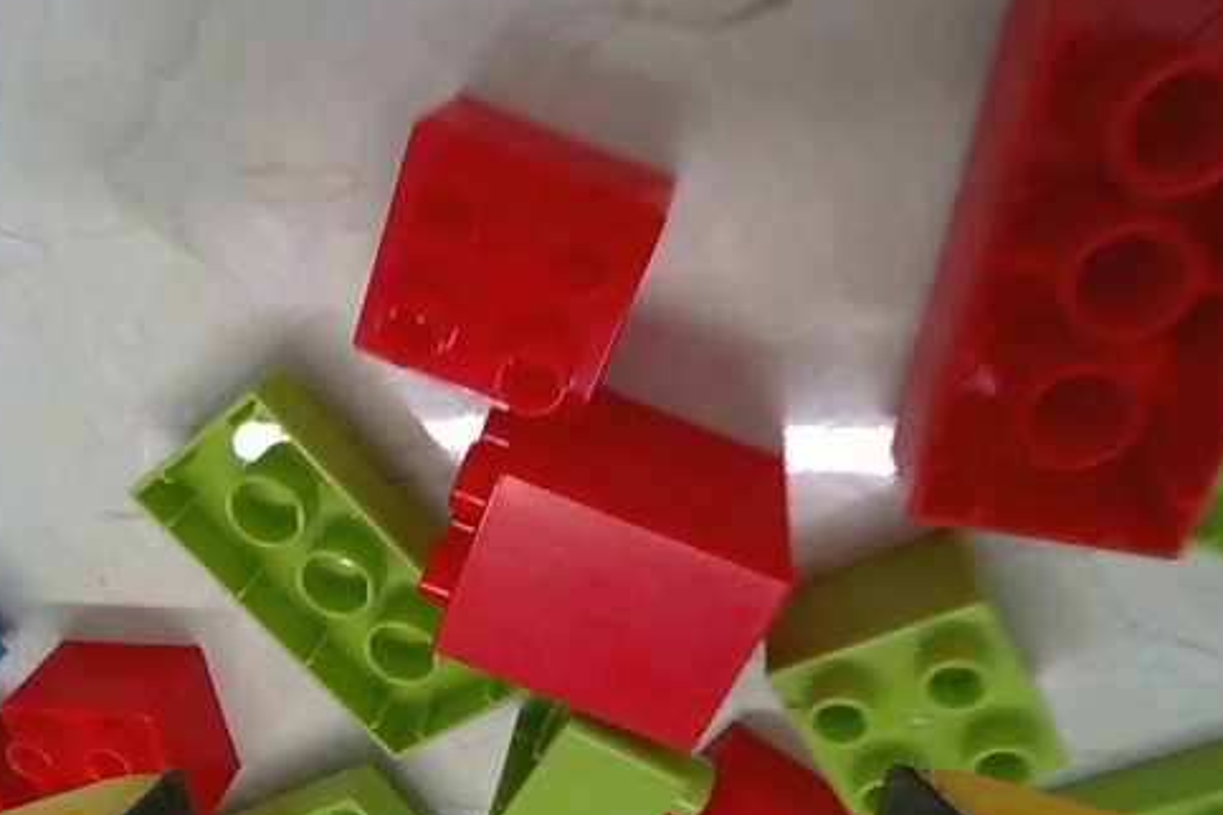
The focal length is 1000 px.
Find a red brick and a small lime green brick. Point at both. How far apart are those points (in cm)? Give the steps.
Red brick: at (611, 565), depth ≈ 12.4 cm
Small lime green brick: at (593, 801), depth ≈ 14.3 cm
Offset across the image ≈ 3.6 cm
Depth offset = 14.3 - 12.4 = 1.9 cm
Distance = √(offset across the image² + depth offset²) = √(3.6² + 1.9²) = 4.1 cm
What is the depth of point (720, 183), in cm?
13.0
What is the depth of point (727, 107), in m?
0.125
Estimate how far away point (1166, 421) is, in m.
0.112
